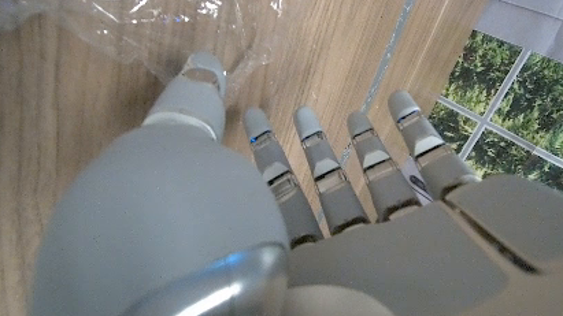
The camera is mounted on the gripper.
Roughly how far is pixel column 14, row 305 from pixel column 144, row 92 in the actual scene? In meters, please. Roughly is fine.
0.12

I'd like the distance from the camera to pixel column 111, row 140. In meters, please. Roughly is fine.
0.16

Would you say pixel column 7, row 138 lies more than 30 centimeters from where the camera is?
Nope.

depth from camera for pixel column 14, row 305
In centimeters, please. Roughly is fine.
17

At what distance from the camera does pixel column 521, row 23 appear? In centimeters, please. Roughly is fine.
43

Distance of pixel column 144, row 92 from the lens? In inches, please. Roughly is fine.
6

